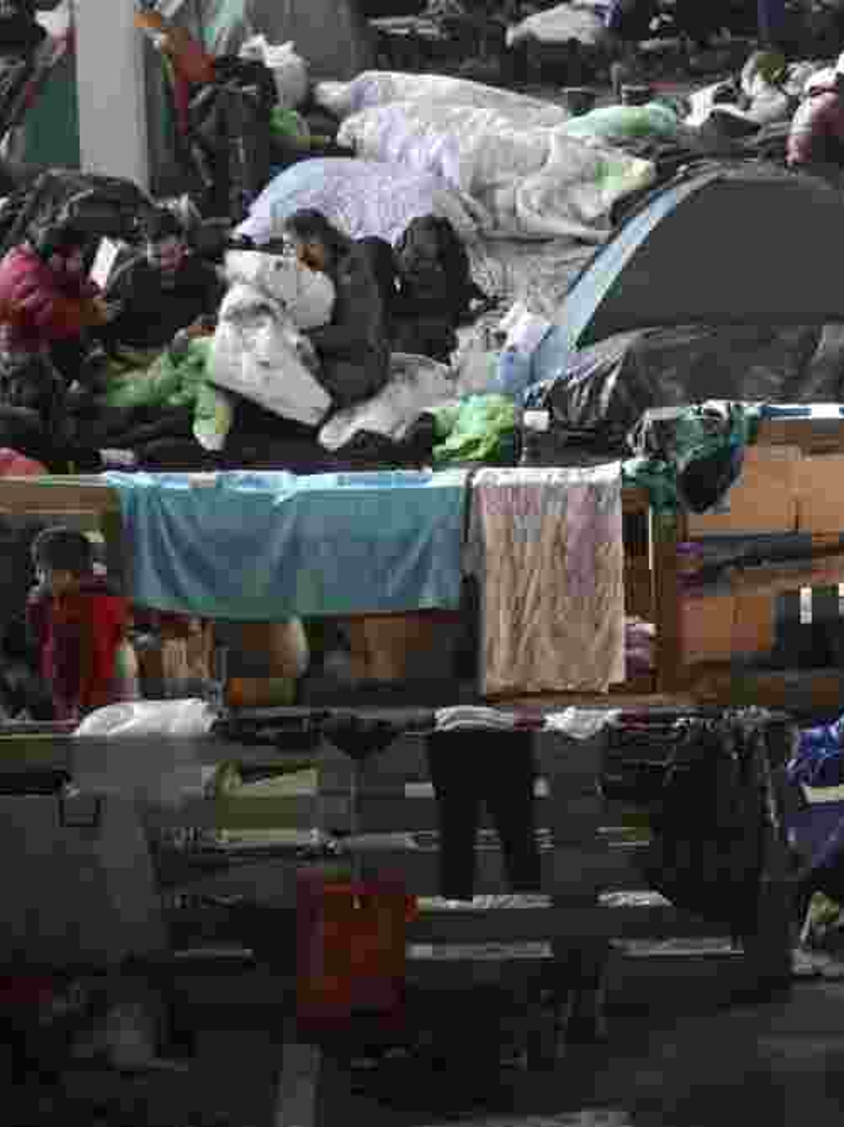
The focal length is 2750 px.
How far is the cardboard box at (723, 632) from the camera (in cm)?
1093.8
